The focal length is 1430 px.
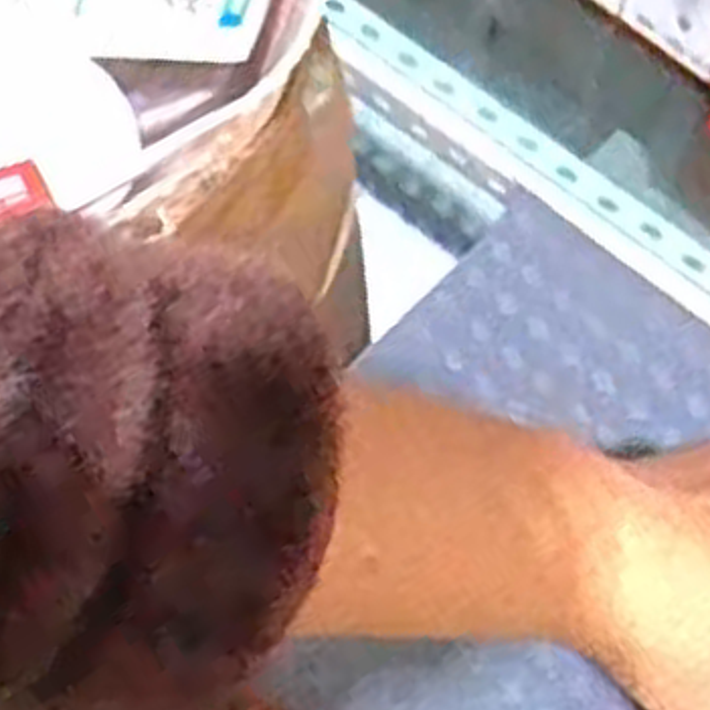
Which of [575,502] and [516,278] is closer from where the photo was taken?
[575,502]

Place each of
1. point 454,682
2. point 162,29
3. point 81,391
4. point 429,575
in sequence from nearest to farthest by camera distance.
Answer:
point 81,391, point 429,575, point 162,29, point 454,682

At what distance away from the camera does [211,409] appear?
0.287 meters

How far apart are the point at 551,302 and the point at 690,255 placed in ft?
0.227

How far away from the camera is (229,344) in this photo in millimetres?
293

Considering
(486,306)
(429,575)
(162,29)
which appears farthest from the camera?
(486,306)

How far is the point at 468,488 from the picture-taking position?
1.088 feet

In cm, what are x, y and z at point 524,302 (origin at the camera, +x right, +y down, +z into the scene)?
(7.7, -2.4, 64.7)

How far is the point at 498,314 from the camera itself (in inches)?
25.31

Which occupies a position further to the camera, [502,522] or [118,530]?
[502,522]

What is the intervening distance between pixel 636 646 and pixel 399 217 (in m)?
0.716

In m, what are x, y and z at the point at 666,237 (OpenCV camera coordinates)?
(0.144, -0.054, 0.656)

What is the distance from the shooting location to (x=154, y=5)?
47.2 centimetres

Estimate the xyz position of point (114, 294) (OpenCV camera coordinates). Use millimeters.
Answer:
(-47, -12, 286)

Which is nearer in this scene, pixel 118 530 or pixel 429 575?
pixel 118 530

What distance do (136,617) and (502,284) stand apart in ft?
1.274

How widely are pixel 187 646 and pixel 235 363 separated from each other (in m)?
0.057

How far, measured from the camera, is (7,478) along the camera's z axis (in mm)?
266

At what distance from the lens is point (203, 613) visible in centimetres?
29.1

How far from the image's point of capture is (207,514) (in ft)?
0.937

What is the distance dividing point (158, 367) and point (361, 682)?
0.320 metres

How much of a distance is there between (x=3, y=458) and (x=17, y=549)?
0.70 inches

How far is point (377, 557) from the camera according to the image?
32.1cm
